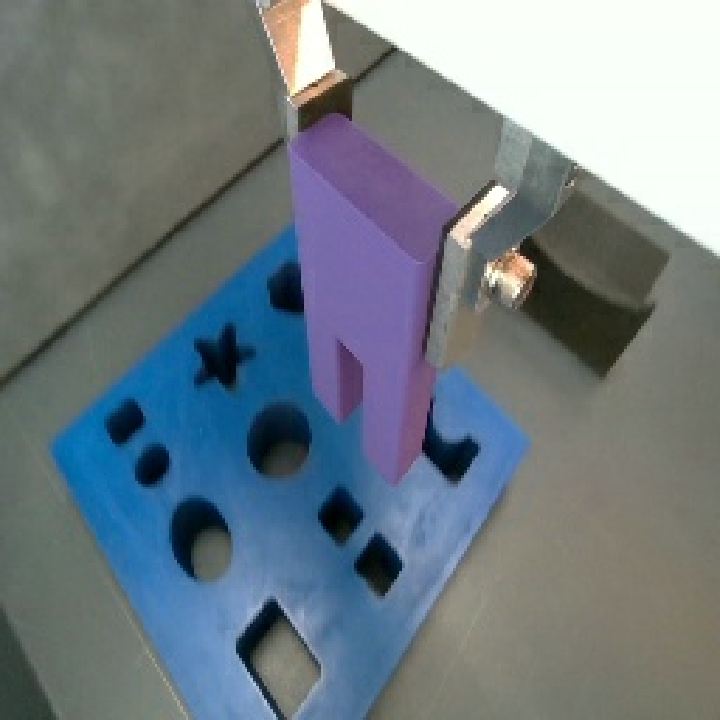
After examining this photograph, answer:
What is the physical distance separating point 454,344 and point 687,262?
0.437m

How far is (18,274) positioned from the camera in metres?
0.356

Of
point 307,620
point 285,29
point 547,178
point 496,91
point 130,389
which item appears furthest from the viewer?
point 130,389

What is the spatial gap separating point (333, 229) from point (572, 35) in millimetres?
83

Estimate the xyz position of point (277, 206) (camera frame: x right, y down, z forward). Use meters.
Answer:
(-0.076, -0.120, 0.450)

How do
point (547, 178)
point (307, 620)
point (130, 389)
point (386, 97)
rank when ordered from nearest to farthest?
point (547, 178) < point (307, 620) < point (130, 389) < point (386, 97)

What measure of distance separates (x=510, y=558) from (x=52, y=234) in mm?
415

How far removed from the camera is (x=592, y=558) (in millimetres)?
316

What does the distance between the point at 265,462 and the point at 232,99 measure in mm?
288

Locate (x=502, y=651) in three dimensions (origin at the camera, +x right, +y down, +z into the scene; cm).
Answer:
(10.0, 14.3, 29.0)

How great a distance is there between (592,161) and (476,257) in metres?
0.041

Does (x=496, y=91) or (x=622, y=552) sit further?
(x=622, y=552)

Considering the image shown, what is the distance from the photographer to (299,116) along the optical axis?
13.8 cm

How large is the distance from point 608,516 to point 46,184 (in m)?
0.491

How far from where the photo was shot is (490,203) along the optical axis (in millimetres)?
110

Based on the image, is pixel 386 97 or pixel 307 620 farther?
pixel 386 97

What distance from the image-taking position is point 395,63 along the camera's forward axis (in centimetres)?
55.9

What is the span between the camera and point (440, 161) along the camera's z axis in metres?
0.486

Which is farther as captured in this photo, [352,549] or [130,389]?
[130,389]

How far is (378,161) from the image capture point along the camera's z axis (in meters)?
0.133

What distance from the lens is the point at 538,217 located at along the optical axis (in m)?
0.100

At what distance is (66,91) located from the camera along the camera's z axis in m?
0.366

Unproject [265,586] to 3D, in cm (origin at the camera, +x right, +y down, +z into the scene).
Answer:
(-5.0, 9.8, 25.6)
